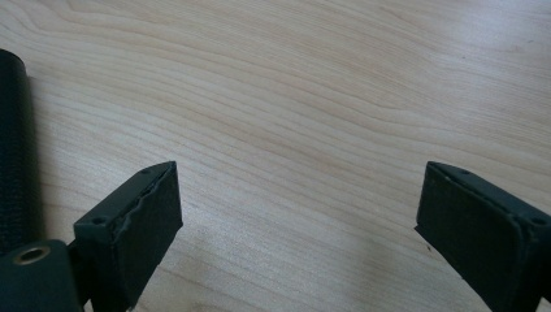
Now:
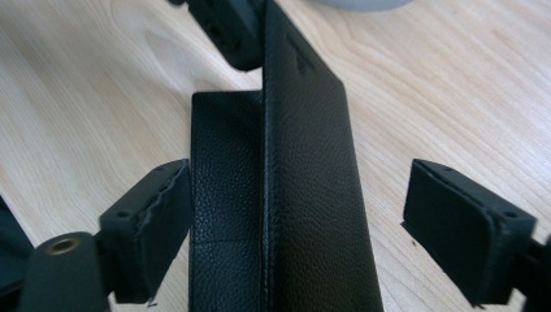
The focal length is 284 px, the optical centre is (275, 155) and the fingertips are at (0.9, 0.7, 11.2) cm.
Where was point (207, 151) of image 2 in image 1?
out of view
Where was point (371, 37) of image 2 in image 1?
[97, 4]
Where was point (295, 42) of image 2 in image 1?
out of view
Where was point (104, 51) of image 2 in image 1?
out of view
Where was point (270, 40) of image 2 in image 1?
out of view
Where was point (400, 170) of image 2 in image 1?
[133, 120]
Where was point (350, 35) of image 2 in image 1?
[70, 8]
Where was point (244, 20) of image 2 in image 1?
out of view
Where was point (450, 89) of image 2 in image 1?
[196, 24]
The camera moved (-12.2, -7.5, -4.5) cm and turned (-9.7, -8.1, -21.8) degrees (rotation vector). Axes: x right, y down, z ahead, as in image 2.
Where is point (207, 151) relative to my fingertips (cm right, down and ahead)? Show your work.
Same point in image 1: out of view, so can't triangulate
Estimated depth ≈ 17.9 cm
Right of the camera = (x - centre x) × depth / focal length = (207 - 275) × 17.9 / 284 = -4.3 cm
Down from the camera = (y - centre y) × depth / focal length = (151 - 155) × 17.9 / 284 = -0.3 cm
Offset = (right, down, depth) - fingertips = (-4.3, -0.3, 17.9) - (0.9, 0.7, 11.2) = (-5.2, -1.0, 6.7) cm
If I closed now, would that point be between the fingertips? no
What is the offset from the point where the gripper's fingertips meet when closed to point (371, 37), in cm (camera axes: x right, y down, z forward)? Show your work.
Same point in image 1: (97, 4)
Lens distortion: small
Corrected for the turn = (97, 4) rotated by (9.7, 8.1, 21.8) degrees = (209, -105)
Disparity in x = 209 - 371 = -162 px
Pixels from centre = 209 - 275 = -66 px
Depth = (focal length × move right - pixels from centre × move ahead) / disparity = (284 × (-12.2) - (-66) × (-4.5)) / (-162) = (-3464.8 - 297) / (-162) = -3761.8 / (-162) = 23.2 cm
Right of the camera ≈ 7.9 cm
Down from the camera ≈ -9.8 cm
Offset = (right, down, depth) - fingertips = (7.9, -9.8, 23.2) - (0.9, 0.7, 11.2) = (7.0, -10.5, 12.0) cm
If I closed now, would that point be between the fingertips? no
